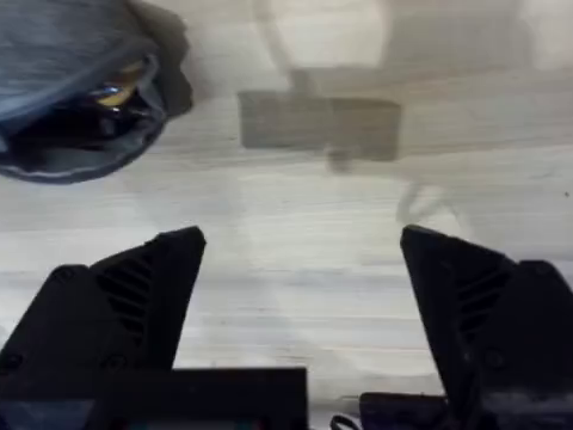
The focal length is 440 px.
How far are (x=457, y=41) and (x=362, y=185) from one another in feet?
0.343

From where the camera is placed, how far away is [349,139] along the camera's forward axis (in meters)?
0.274

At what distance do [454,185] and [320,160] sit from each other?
0.288 feet

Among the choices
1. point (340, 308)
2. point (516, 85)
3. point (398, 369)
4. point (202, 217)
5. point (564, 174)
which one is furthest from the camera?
point (398, 369)

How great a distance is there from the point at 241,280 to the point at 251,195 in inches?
3.35

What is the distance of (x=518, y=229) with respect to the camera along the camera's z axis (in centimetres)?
28.6

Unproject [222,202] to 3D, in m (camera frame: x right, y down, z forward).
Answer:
(-0.047, -0.009, 0.323)

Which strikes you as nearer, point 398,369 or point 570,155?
point 570,155

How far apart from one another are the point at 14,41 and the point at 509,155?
10.86 inches

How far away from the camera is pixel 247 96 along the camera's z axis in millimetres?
272

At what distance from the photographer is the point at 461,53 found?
232 millimetres

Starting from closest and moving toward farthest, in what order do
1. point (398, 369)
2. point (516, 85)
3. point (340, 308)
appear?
1. point (516, 85)
2. point (340, 308)
3. point (398, 369)

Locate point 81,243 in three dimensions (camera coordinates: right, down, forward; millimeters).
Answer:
(-174, 24, 376)

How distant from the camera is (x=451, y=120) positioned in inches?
10.00

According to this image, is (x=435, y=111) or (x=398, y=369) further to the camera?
(x=398, y=369)

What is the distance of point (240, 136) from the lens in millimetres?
289

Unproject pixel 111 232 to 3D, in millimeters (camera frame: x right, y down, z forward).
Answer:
(-143, 14, 363)

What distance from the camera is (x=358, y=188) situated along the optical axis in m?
0.293

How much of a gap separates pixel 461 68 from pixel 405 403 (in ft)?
0.989

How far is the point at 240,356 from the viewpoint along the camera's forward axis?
0.422 metres

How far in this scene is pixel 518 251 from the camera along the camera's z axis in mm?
295

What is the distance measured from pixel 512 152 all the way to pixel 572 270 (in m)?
0.105

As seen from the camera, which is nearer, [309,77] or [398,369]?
[309,77]
